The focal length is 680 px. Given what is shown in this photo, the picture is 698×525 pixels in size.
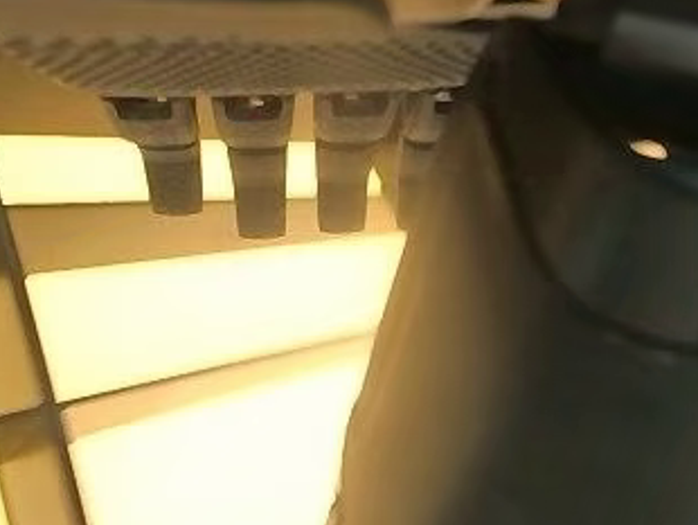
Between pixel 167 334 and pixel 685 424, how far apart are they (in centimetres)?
54.8

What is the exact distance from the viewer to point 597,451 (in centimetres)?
6.4

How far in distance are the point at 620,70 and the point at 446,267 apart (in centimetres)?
2.2

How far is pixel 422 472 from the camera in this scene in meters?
0.075

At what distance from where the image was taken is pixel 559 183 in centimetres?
5.6

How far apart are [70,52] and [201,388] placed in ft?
1.718

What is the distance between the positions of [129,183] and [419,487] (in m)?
0.586

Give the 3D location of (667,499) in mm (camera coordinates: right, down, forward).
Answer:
(29, 22, 65)

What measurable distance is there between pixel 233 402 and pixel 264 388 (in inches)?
1.54

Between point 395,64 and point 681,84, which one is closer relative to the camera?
point 681,84

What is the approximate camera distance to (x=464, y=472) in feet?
0.230

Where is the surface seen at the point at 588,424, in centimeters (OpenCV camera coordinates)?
(2.1, 1.4, 6.2)

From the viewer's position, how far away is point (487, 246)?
63mm

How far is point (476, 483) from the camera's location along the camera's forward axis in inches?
2.76

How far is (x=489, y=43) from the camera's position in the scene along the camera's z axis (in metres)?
0.065

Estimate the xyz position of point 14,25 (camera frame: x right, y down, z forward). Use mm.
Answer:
(-30, -21, 60)

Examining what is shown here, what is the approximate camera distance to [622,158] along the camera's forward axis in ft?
0.171

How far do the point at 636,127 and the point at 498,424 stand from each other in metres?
0.029

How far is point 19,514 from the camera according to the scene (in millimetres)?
440
